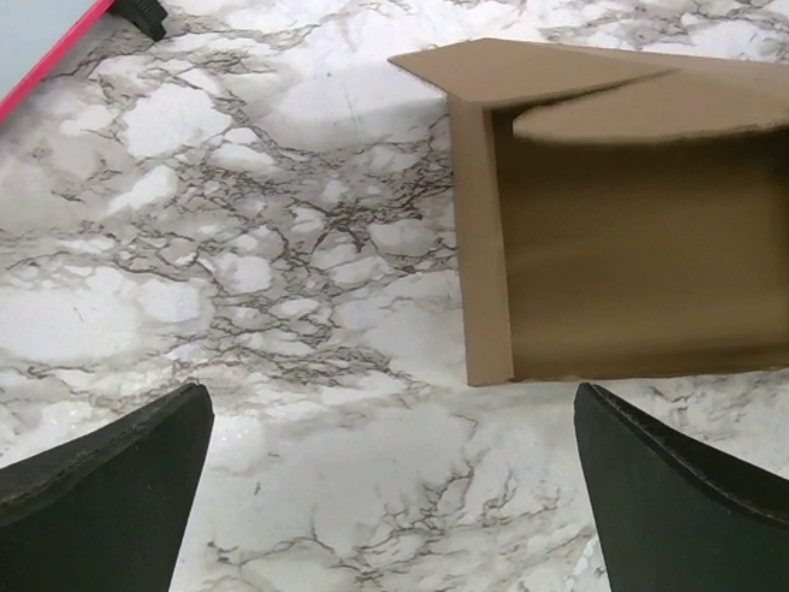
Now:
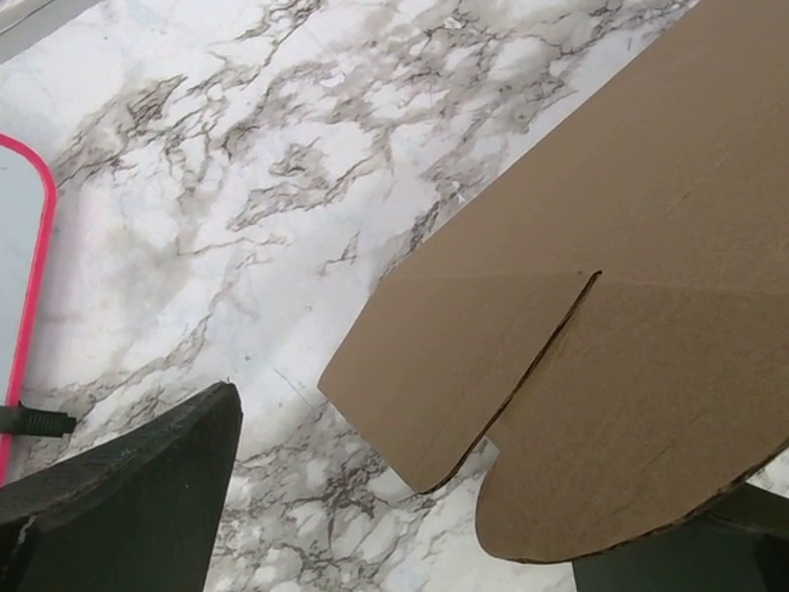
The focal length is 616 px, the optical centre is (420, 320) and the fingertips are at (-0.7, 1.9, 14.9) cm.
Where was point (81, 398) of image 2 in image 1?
[179, 22]
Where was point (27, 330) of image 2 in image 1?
out of view
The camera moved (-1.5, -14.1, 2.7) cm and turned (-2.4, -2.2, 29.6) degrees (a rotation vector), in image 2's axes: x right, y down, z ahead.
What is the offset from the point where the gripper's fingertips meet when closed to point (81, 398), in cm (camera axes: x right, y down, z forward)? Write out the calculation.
Same point in image 1: (179, 22)
Lens distortion: small
Without the rotation = (179, 22) rotated by (2.4, 2.2, -29.6) degrees = (80, 150)
Parallax in y = 150 - 398 = -248 px
Pixels from centre = 150 - 320 = -170 px
Depth = (focal length * move down - pixels from centre * move ahead) / parallax = (616 * (-14.1) - (-170) * 2.7) / (-248) = (-8685.6 - (-459)) / (-248) = -8226.6 / (-248) = 33.2 cm
Right of the camera ≈ -18.5 cm
Down from the camera ≈ 4.3 cm
Offset = (right, down, depth) - fingertips = (-18.5, 4.3, 33.2) - (-0.7, 1.9, 14.9) = (-17.8, 2.4, 18.3) cm
Would closing now pinch that exact spot? no
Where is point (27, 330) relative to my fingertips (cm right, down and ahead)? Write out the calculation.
Same point in image 1: out of view, so can't triangulate
Depth by eye ≈ 30.9 cm
Right of the camera ≈ -20.0 cm
Down from the camera ≈ 0.5 cm
Offset = (right, down, depth) - fingertips = (-20.0, 0.5, 30.9) - (-0.7, 1.9, 14.9) = (-19.3, -1.4, 16.0) cm
Would closing now pinch that exact spot? no
